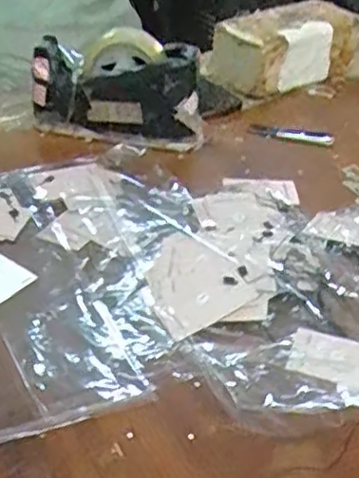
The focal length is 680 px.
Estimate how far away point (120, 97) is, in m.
0.769
